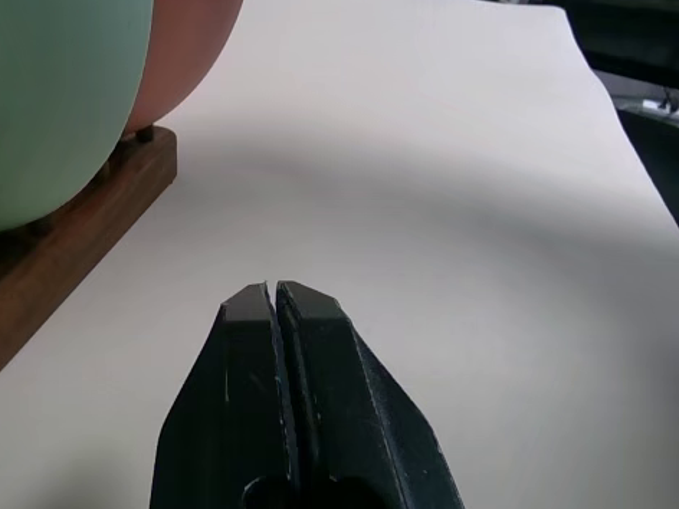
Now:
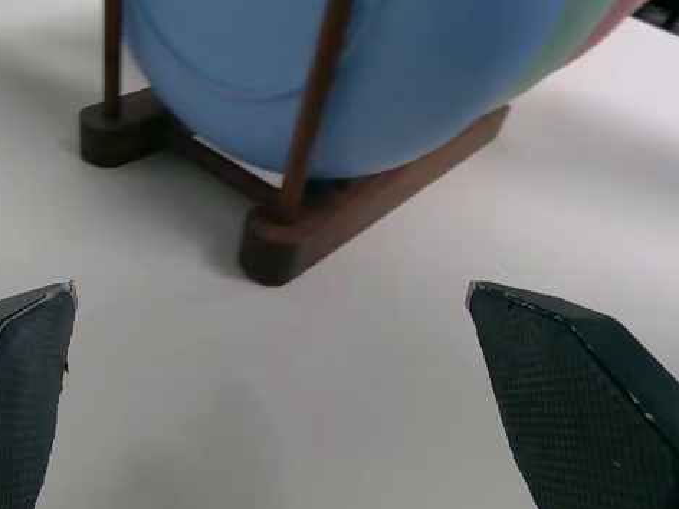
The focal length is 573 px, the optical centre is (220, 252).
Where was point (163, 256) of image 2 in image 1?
out of view
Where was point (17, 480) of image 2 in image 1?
on the gripper
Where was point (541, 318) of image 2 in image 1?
on the gripper
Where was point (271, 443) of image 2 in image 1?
out of view
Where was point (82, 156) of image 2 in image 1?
out of view
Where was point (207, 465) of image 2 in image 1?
out of view
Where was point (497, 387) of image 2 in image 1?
on the gripper
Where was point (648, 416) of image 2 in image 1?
on the gripper
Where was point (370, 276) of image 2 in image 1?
out of view
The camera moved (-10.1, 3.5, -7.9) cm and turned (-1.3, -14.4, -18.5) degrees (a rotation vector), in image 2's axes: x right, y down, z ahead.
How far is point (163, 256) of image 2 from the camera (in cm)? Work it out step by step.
In image 1: out of view, so can't triangulate
Depth ≈ 20.0 cm
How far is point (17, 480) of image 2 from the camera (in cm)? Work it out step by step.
In image 1: it moves with the camera, so can't triangulate
Depth ≈ 7.5 cm
